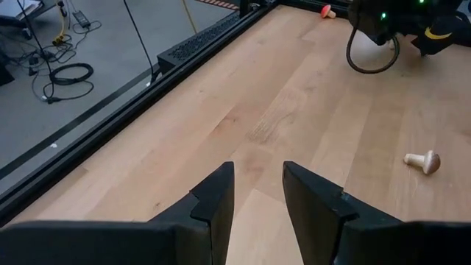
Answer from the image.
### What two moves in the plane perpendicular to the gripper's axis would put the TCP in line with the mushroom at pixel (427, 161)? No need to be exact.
The sideways and vertical offset from the gripper's axis to the mushroom at pixel (427, 161) is 22 cm right and 7 cm down.

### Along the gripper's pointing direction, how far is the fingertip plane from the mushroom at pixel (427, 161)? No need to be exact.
Measured along the approach axis, the fingertips are short of the mushroom at pixel (427, 161) by 16 cm.

